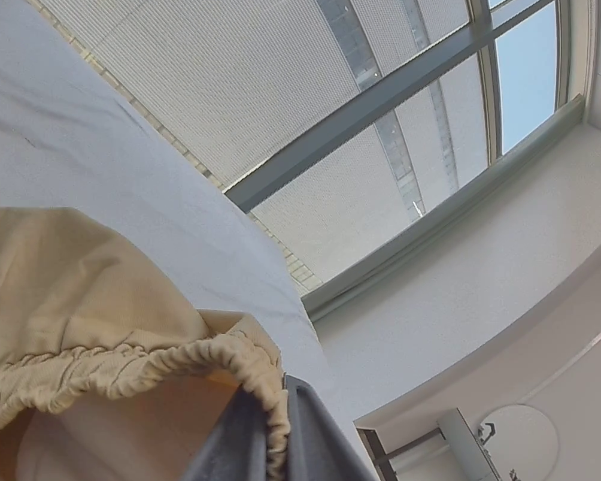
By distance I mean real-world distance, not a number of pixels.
The straight-line distance between the spot at 164,61 and the spot at 375,424 is 8.3 ft.
The picture puts the spot at 416,256 at a depth of 6.7 ft.
The spot at 497,63 is at a depth of 4.7 ft.
Weighing the spot at 375,424 against the spot at 61,118 for camera distance, the nearer is the spot at 61,118.
Measured from the camera, the spot at 323,274 is 7.0 ft away.
From the lens, the spot at 164,61 is about 3.3 ft away.
